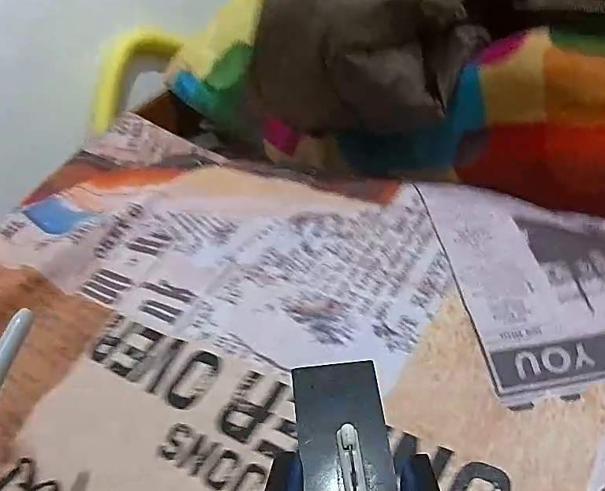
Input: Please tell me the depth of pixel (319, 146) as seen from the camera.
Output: about 21.3 in
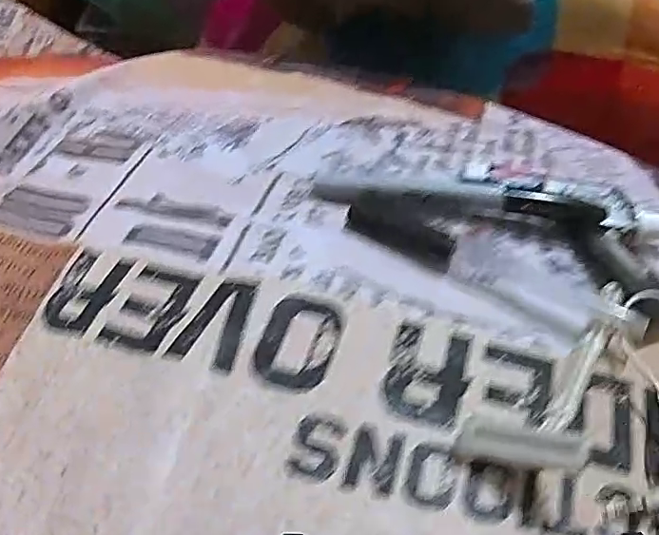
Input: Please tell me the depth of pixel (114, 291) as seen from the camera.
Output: about 8.8 in
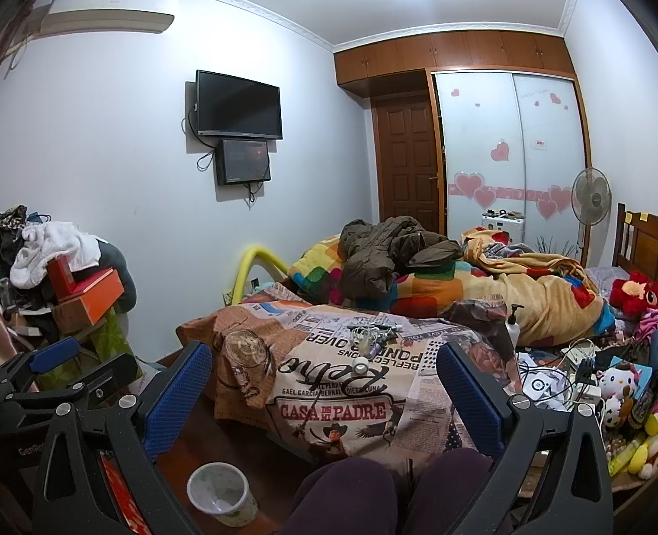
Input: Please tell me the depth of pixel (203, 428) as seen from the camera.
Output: about 35.3 in
